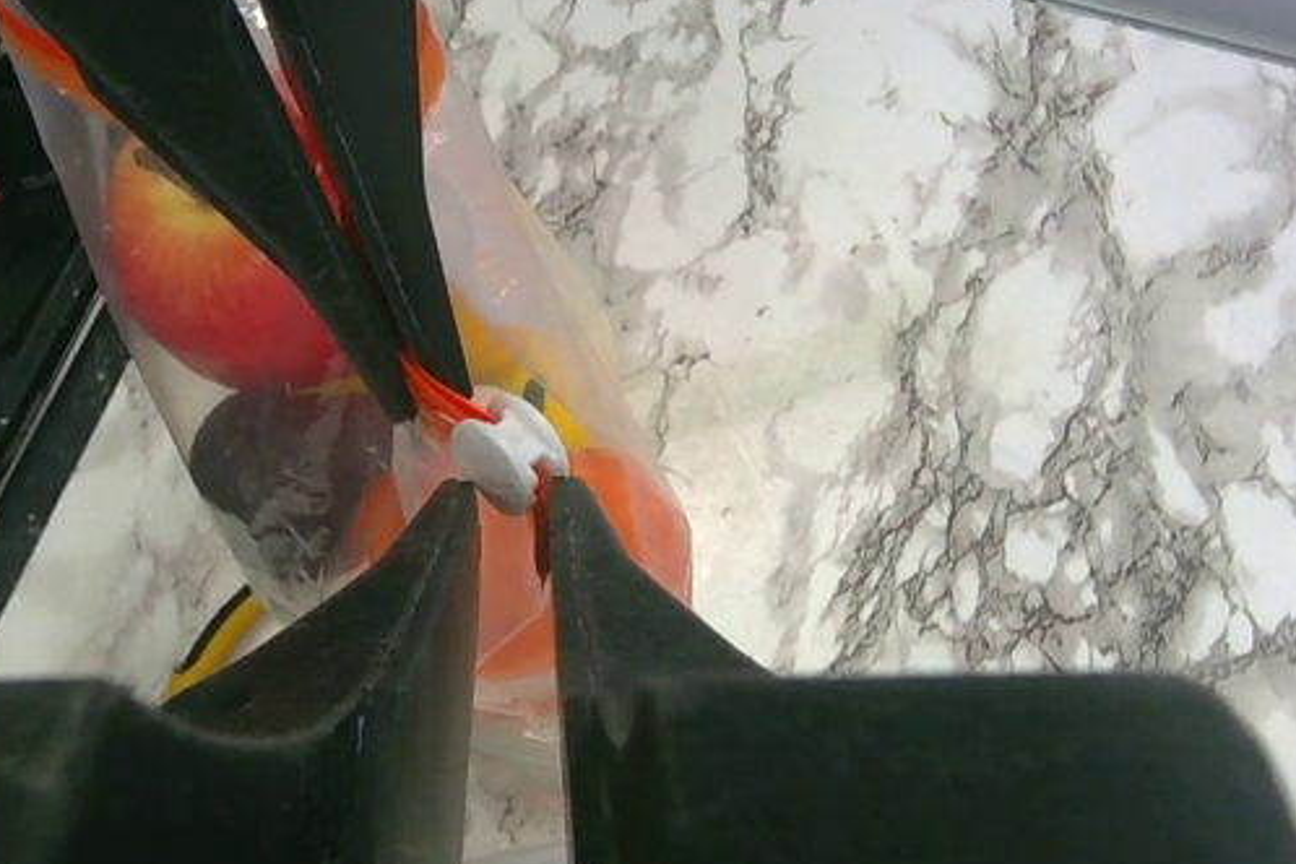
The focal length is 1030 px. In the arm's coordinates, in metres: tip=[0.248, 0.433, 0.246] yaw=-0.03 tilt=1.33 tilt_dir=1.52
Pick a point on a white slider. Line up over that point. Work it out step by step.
White slider: pixel (498, 454)
Going straight down, the gripper lands at: (511, 502)
Gap right in the image ≈ -0.002 m
Gap up in the image ≈ 0.005 m
Image right, in the arm's axes = (cos(yaw), sin(yaw)) = (cos(-0.03), sin(-0.03)) = (1.000, -0.030)
Image up, in the arm's axes = (-sin(yaw), cos(yaw)) = (0.030, 1.000)
Move = gap right × image right + gap up × image up = -0.002 × (1.000, -0.030) + 0.005 × (0.030, 1.000) = (-0.002, 0.005) m
Goal = tip + move = (0.248, 0.433) + (-0.002, 0.005) = (0.246, 0.438) m
Distance to move = √((-0.002)² + 0.005²) = 0.005 m
Lined up to begin with (within 0.02 m)? 0.005 < 0.02, so yes
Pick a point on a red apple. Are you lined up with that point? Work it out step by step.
Red apple: pixel (191, 277)
Going straight down, the gripper lands at: (511, 502)
Gap right in the image ≈ -0.069 m
Gap up in the image ≈ 0.069 m
Image right, in the arm's axes = (cos(yaw), sin(yaw)) = (cos(-0.03), sin(-0.03)) = (1.000, -0.030)
Image up, in the arm's axes = (-sin(yaw), cos(yaw)) = (0.030, 1.000)
Move = gap right × image right + gap up × image up = -0.069 × (1.000, -0.030) + 0.069 × (0.030, 1.000) = (-0.067, 0.071) m
Goal = tip + move = (0.248, 0.433) + (-0.067, 0.071) = (0.181, 0.504) m
Distance to move = √((-0.067)² + 0.071²) = 0.098 m
Lined up (within 0.02 m)? 0.098 ≥ 0.02, so no
